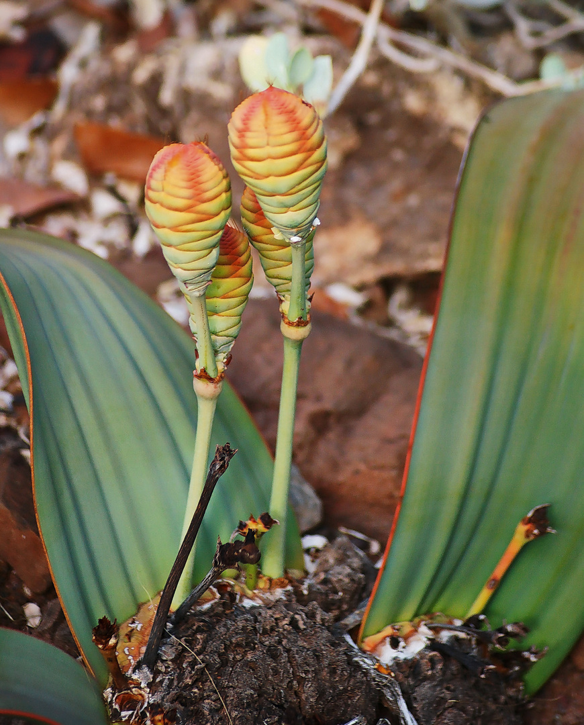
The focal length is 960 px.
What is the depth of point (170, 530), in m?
0.303
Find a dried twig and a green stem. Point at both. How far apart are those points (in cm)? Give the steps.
Dried twig: pixel (183, 554), depth ≈ 26.8 cm
Green stem: pixel (288, 413), depth ≈ 29.1 cm
Difference in the image plane ≈ 4.8 cm
Depth difference = 29.1 - 26.8 = 2.3 cm
Distance = sqrt(difference in the image plane^2 + depth difference^2) = sqrt(4.8^2 + 2.3^2) = 5.3 cm
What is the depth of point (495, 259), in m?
0.306
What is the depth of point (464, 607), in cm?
31.8
